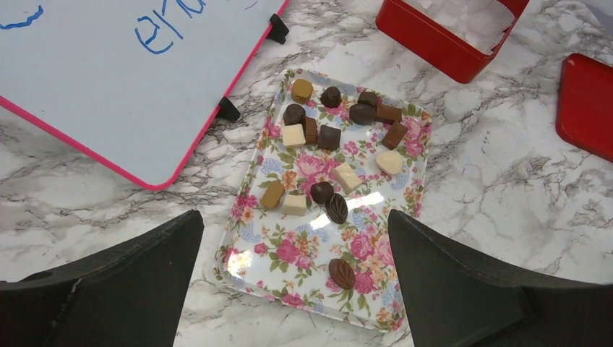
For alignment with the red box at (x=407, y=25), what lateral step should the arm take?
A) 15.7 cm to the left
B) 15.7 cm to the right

B

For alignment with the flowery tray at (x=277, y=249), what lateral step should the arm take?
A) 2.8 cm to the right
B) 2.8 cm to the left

B

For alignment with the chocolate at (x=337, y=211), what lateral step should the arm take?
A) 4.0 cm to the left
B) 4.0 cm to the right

B

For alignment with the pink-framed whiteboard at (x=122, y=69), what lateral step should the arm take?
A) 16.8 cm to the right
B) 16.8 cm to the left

B

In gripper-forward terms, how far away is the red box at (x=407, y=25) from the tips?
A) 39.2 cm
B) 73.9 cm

A

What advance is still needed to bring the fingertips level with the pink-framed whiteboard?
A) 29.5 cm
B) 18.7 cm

B

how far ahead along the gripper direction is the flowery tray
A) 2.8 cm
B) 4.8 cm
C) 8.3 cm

C

